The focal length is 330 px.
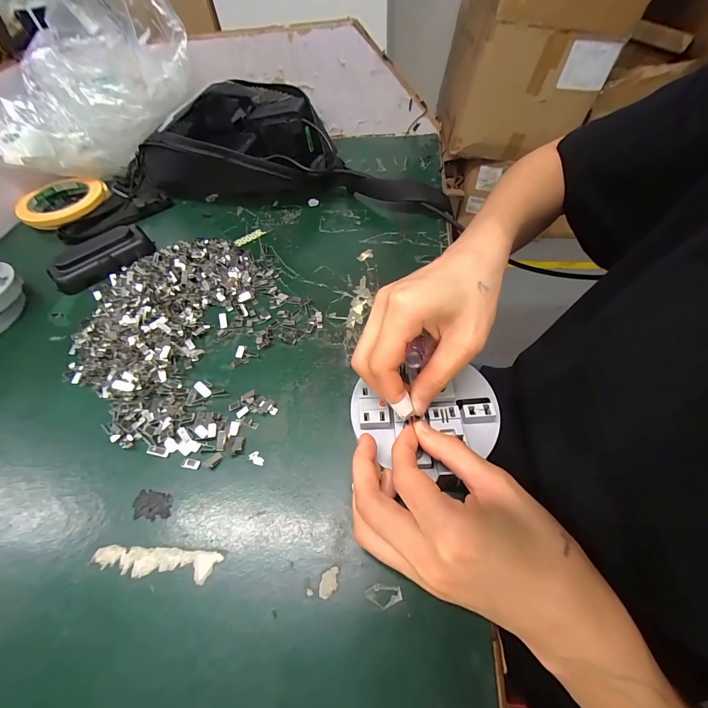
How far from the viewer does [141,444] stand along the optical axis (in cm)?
25.5

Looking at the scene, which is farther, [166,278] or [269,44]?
[269,44]

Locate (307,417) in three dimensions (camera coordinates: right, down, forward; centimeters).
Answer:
(-3.6, 5.0, 26.1)

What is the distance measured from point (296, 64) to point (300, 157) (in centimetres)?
13.1

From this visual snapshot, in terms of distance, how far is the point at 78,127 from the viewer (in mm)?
428

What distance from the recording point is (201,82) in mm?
471

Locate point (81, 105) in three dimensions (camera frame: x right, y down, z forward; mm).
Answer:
(-338, -308, 415)

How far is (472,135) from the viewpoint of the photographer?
45.40 inches

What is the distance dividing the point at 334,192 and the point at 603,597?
1.503 feet

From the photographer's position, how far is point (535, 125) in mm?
1120

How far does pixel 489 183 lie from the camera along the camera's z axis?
1305 mm

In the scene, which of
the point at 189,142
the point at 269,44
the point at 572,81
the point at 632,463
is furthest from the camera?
the point at 572,81

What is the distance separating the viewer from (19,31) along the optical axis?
1.123m

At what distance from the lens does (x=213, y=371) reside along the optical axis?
0.959ft

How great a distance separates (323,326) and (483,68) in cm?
115.5

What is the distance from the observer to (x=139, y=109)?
425 millimetres

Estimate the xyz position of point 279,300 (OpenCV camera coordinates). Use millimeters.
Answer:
(-75, -53, 334)

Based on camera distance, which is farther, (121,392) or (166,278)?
(166,278)

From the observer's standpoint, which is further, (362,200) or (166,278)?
(362,200)

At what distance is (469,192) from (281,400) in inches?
55.78

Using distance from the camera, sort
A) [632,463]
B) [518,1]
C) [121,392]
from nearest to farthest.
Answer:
[632,463], [121,392], [518,1]

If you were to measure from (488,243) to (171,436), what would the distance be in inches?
10.63

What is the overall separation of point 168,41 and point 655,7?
1.372 m
